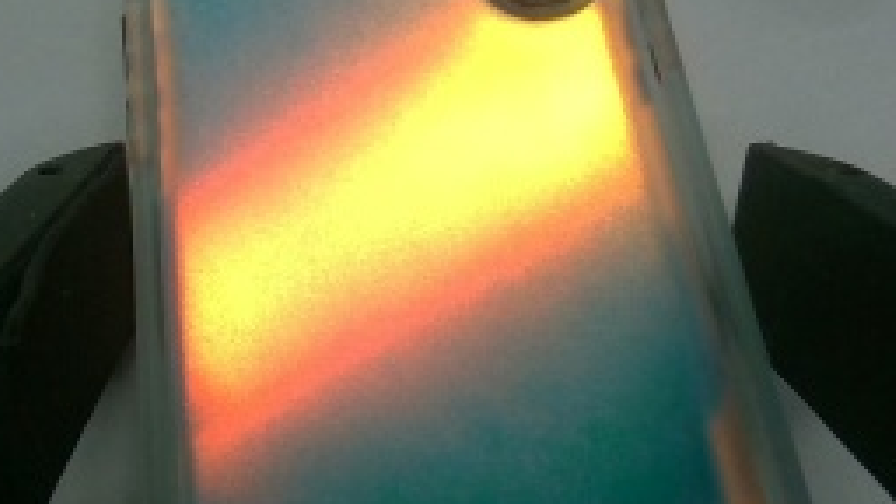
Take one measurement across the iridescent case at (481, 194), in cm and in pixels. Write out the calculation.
Physical span: about 6.7 cm
Endpoints: (133, 209), (717, 185)
Span in the image = sqrt((717 - 133)^2 + (209 - 185)^2) = 584 px
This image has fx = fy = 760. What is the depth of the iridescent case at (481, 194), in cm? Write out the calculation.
Depth = focal length * physical span / span in the image = 760 * 6.7 / 584 = 8.7 cm
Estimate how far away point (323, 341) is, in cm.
8.4
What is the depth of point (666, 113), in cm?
8.8
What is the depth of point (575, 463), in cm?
7.8
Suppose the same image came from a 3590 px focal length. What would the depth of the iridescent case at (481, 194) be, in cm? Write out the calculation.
Depth = focal length * physical span / span in the image = 3590 * 6.7 / 584 = 41.2 cm
